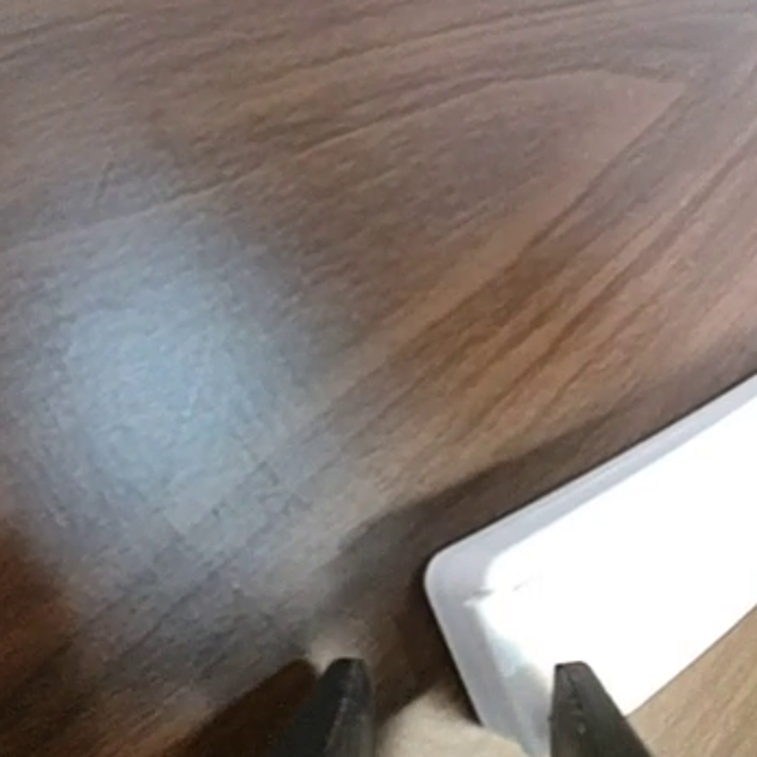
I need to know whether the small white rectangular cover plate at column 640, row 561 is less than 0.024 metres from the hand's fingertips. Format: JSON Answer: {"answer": false}
